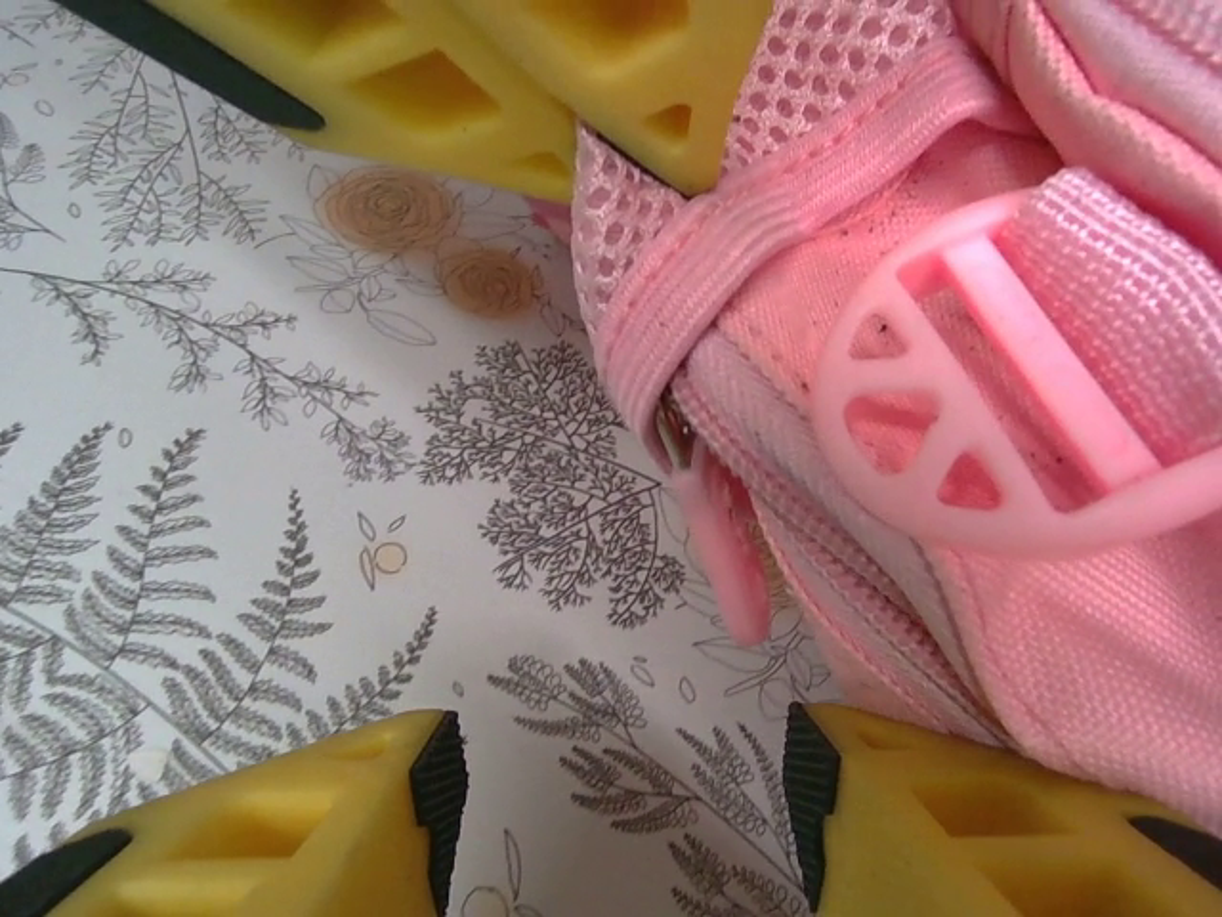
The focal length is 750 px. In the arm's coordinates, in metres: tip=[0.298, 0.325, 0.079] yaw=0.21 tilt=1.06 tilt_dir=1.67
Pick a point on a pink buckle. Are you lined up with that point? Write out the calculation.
Pink buckle: at (972, 413)
Where the gripper would land if it went straight down: (565, 826)
Error right in the image ≈ 0.023 m
Error up in the image ≈ 0.016 m
Image right, in the arm's axes = (cos(yaw), sin(yaw)) = (cos(0.21), sin(0.21)) = (0.978, 0.208)
Image up, in the arm's axes = (-sin(yaw), cos(yaw)) = (-0.208, 0.978)
Move = error right × image right + error up × image up = 0.023 × (0.978, 0.208) + 0.016 × (-0.208, 0.978) = (0.019, 0.020) m
New position = tip + move = (0.298, 0.325) + (0.019, 0.020) = (0.317, 0.345) m
Length of the move = √(0.019² + 0.020²) = 0.028 m
Lined up (within 0.02 m)? 0.028 ≥ 0.02, so no
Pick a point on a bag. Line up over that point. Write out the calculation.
Bag: at (1070, 633)
Where the gripper would land if it went straight down: (565, 826)
Error right in the image ≈ 0.034 m
Error up in the image ≈ -0.001 m
Image right, in the arm's axes = (cos(yaw), sin(yaw)) = (cos(0.21), sin(0.21)) = (0.978, 0.208)
Image up, in the arm's axes = (-sin(yaw), cos(yaw)) = (-0.208, 0.978)
Move = error right × image right + error up × image up = 0.034 × (0.978, 0.208) + (-0.001) × (-0.208, 0.978) = (0.033, 0.006) m
New position = tip + move = (0.298, 0.325) + (0.033, 0.006) = (0.331, 0.331) m
Length of the move = √(0.033² + 0.006²) = 0.034 m
Lined up before the move (within 0.02 m)? 0.034 ≥ 0.02, so no
